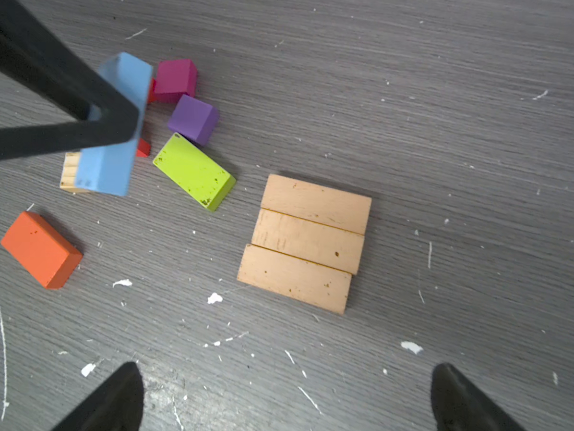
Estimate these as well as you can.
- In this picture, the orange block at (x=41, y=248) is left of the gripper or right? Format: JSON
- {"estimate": "left"}
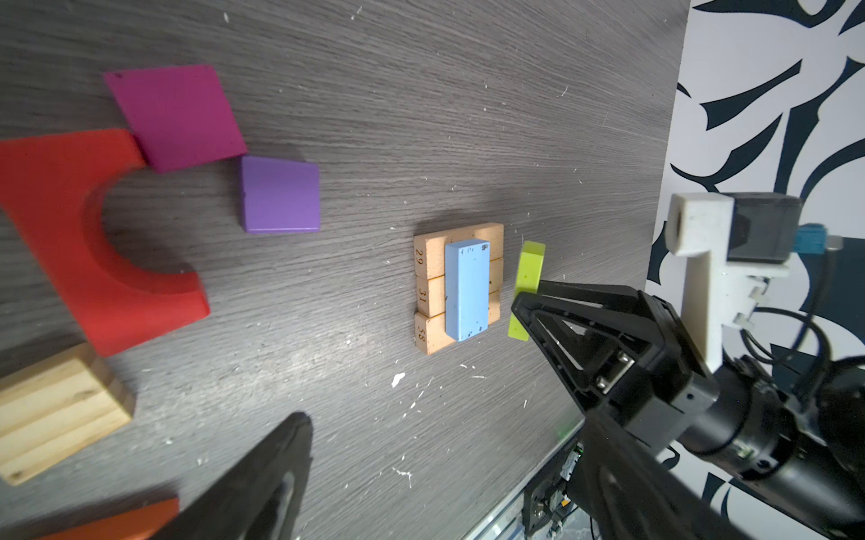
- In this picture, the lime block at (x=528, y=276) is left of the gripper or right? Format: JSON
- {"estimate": "right"}
